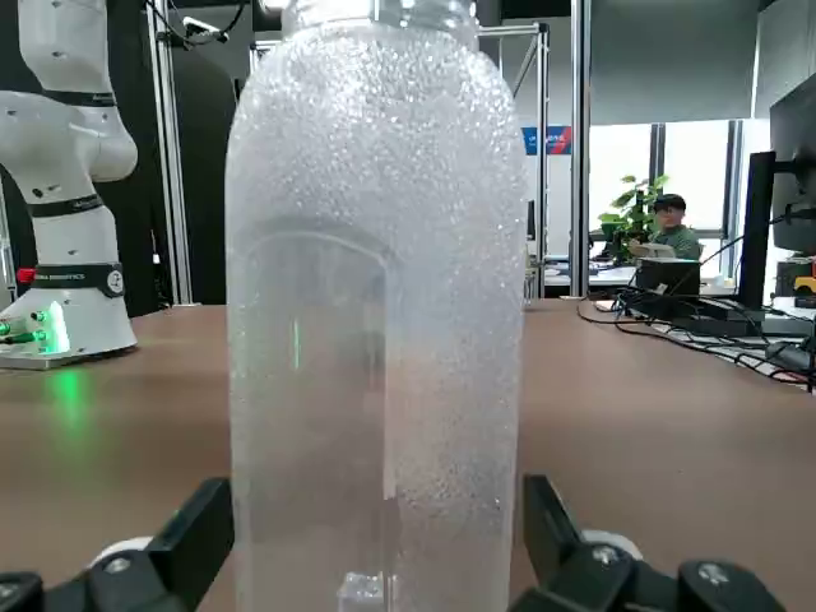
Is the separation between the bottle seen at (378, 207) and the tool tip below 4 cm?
no
